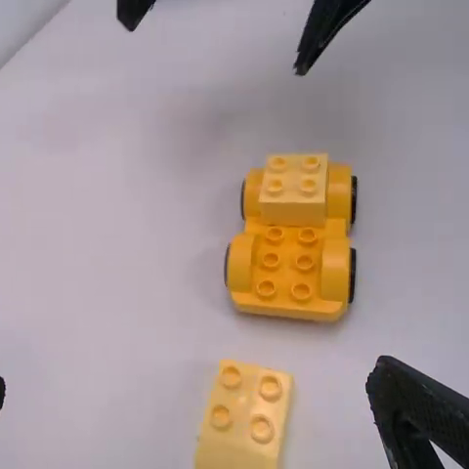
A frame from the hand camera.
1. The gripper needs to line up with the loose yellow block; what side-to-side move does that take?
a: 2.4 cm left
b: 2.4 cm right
b
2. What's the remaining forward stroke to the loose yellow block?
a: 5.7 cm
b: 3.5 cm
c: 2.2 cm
b
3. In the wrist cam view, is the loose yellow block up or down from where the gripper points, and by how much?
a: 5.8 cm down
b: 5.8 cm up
a
